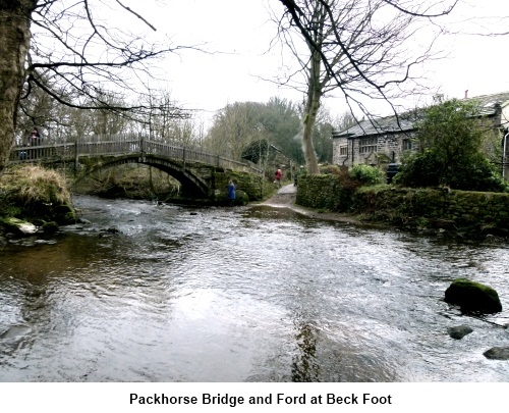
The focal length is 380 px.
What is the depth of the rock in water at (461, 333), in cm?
426.6
